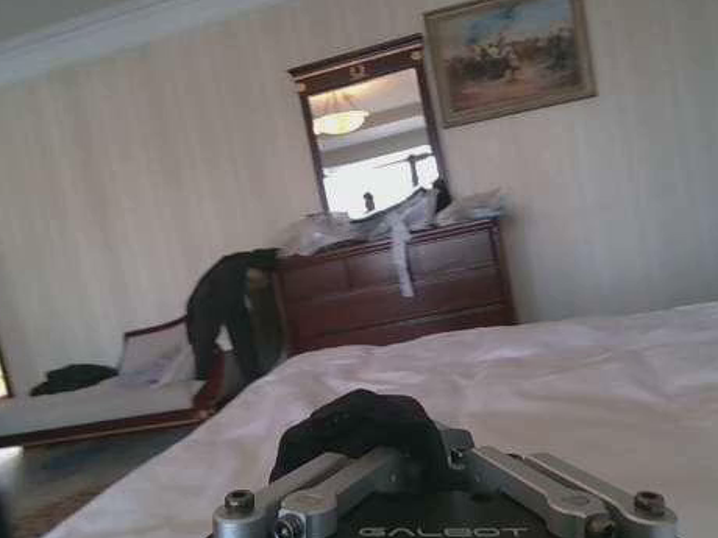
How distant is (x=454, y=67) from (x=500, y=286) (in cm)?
122.5

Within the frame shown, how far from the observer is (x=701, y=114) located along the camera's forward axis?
2982mm

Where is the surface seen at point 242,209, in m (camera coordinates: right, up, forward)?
(-0.669, 0.339, 3.607)

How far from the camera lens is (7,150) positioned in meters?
3.94

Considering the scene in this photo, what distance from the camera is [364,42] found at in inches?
132.20

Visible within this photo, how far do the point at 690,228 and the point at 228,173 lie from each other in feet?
8.29

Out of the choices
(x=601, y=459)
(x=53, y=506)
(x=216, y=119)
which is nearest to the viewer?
(x=601, y=459)

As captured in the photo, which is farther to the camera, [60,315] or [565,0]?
[60,315]

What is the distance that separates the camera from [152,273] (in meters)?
3.77

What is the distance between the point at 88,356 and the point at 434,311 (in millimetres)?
2328

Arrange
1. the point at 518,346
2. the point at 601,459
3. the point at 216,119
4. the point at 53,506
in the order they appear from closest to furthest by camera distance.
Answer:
1. the point at 601,459
2. the point at 518,346
3. the point at 53,506
4. the point at 216,119

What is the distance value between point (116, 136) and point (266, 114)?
95.4 cm

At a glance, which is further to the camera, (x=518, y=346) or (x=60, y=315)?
(x=60, y=315)

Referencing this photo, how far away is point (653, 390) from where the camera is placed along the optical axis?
0.80 meters

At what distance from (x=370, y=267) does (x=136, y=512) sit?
2295 millimetres

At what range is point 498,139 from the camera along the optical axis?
3231 mm

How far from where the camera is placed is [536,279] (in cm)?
324.0

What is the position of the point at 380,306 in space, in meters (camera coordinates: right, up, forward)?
(0.104, -0.185, 2.974)

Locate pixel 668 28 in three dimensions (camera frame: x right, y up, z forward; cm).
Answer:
(153.2, 119.0, 298.9)

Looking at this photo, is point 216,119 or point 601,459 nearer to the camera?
point 601,459

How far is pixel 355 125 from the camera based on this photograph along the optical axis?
3.37 meters

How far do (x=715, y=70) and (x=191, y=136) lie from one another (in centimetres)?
281.9

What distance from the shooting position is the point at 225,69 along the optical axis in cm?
355.7
